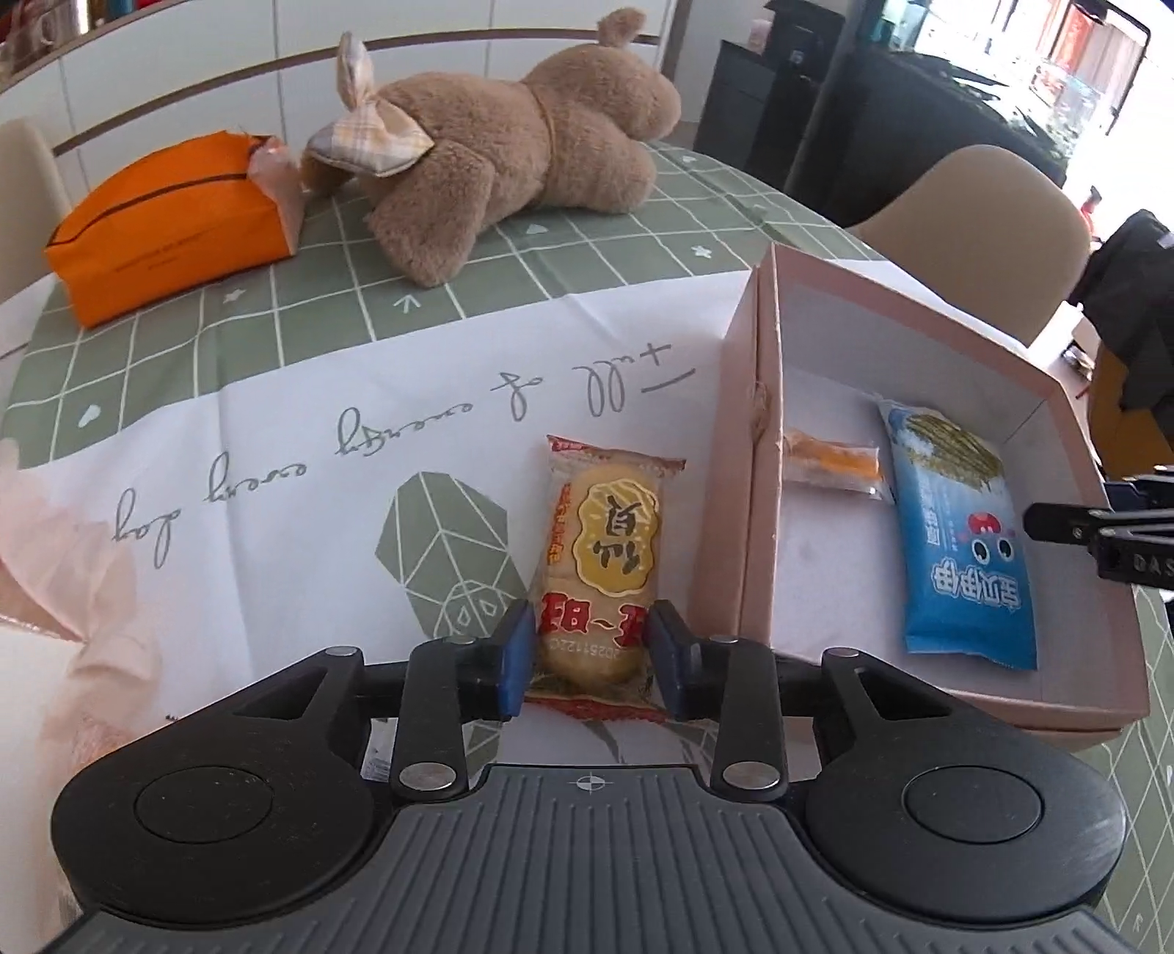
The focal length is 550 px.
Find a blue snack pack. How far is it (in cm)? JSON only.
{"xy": [955, 511], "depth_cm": 21.5}
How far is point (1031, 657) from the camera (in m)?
0.18
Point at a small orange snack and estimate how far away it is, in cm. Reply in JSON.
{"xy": [596, 574], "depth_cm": 15.1}
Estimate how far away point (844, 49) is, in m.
1.39
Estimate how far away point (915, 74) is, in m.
1.25
